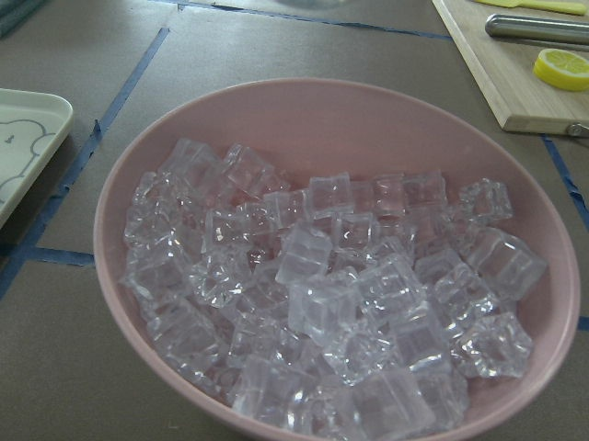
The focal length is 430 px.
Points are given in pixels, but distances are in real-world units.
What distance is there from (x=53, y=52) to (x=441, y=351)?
0.451m

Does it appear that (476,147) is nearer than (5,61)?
Yes

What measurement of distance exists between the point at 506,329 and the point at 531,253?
42mm

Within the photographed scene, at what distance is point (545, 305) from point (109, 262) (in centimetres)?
18.0

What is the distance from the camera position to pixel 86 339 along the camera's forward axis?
0.234m

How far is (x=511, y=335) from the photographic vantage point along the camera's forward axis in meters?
0.182

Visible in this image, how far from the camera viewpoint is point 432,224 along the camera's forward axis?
0.766ft

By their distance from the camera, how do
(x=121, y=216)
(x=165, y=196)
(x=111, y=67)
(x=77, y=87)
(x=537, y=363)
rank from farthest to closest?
(x=111, y=67) → (x=77, y=87) → (x=165, y=196) → (x=121, y=216) → (x=537, y=363)

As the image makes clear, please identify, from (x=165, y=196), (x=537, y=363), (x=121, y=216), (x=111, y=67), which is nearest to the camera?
(x=537, y=363)

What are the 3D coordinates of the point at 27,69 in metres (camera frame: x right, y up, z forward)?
(-0.253, 0.146, 0.403)

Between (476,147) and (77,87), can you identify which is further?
(77,87)

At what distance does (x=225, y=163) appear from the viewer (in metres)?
0.240

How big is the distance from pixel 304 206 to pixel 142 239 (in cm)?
8.4

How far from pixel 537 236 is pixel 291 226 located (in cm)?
11.8

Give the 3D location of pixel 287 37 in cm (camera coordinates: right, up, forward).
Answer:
(-0.9, 21.6, 49.6)

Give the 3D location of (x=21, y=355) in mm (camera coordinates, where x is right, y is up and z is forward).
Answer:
(-144, -70, 225)

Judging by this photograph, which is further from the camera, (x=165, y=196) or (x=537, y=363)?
(x=165, y=196)

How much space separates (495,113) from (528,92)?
4.5 centimetres

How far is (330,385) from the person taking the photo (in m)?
0.166

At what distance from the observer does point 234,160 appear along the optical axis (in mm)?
244

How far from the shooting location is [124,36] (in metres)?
0.462

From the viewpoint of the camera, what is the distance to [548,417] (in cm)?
22.9

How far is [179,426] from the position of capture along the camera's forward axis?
0.687ft
